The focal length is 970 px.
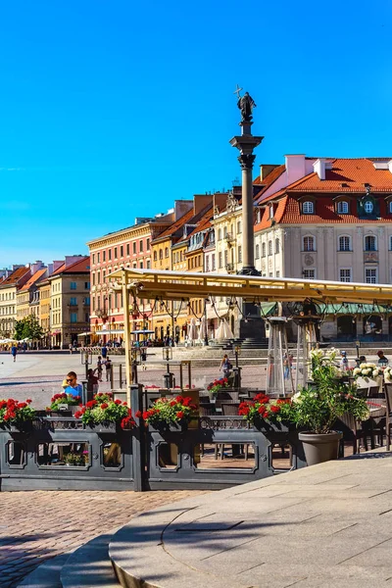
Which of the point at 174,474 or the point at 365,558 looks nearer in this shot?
the point at 365,558

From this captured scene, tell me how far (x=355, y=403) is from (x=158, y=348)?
53830 mm

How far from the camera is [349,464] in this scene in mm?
10195

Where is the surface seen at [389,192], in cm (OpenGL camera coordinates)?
(1456, 763, -7275)

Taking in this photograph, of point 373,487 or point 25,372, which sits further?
point 25,372

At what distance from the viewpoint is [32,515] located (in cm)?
965

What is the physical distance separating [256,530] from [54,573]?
1.47m

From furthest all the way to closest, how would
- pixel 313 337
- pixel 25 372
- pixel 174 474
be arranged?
pixel 25 372 → pixel 313 337 → pixel 174 474

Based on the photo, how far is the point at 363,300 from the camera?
61.5 ft

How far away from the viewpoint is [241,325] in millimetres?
50688

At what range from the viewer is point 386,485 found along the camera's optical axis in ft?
28.5

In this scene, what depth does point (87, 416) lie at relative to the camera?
36.3 feet

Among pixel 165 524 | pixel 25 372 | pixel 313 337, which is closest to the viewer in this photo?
pixel 165 524

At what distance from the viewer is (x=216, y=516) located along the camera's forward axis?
7586 millimetres

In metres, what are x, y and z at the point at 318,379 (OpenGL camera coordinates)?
(1.32, -0.92, -10.37)

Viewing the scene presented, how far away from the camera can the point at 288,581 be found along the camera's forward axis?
5.49m

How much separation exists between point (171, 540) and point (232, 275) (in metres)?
8.90

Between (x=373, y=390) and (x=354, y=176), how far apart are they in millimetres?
60433

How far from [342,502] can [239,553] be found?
1905 mm

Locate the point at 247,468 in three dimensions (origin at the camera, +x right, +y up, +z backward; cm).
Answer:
(56, -191, -1054)

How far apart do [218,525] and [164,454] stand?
14.6ft

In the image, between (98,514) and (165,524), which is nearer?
(165,524)

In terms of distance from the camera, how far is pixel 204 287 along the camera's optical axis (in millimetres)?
15172
